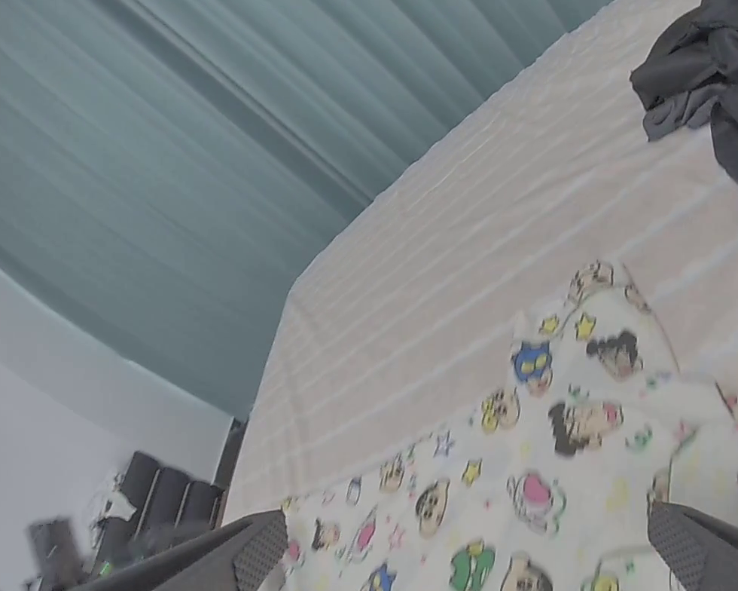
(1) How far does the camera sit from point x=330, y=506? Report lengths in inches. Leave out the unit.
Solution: 18.0
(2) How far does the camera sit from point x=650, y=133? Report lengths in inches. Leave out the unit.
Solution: 14.5
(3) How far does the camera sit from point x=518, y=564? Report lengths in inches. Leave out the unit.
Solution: 8.9
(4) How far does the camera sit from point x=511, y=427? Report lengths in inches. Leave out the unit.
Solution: 12.0
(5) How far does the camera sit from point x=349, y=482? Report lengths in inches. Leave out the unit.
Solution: 17.7
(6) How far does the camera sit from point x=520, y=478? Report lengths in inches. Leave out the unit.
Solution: 10.6
